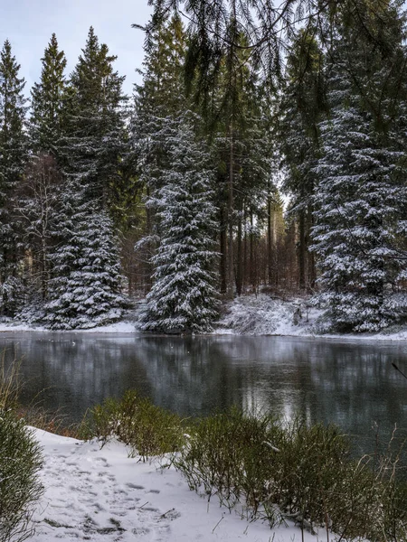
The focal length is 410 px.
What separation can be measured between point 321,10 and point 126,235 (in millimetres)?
31824

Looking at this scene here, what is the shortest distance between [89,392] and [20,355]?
6.08 m

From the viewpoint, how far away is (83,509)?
8.71 ft

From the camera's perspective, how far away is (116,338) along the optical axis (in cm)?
2023

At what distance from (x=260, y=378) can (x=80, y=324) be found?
1845 cm

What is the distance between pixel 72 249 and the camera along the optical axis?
27.0 meters

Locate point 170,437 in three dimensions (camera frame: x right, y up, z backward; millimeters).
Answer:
(-328, -1658, -4082)

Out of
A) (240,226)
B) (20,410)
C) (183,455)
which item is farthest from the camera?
(240,226)

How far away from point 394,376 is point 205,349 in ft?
23.9

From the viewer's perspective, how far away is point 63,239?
93.3 feet

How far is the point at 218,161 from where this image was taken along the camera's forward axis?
4680 millimetres

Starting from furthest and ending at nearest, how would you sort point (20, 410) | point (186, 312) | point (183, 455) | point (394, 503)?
point (186, 312) > point (20, 410) > point (183, 455) > point (394, 503)

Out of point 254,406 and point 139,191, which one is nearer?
point 254,406

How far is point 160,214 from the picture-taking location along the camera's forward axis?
23.2 m

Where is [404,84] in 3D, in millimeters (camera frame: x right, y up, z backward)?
(1651, 1533, -3371)

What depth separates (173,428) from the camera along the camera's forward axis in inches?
166

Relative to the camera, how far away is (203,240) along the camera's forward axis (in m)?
23.2

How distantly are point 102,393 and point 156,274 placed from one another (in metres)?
15.3

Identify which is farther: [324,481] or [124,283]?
[124,283]

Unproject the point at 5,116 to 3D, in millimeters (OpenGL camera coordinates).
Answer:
(-14725, 11490, -30609)

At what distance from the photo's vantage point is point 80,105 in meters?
30.2

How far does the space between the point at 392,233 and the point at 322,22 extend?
1612 cm

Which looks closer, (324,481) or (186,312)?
(324,481)
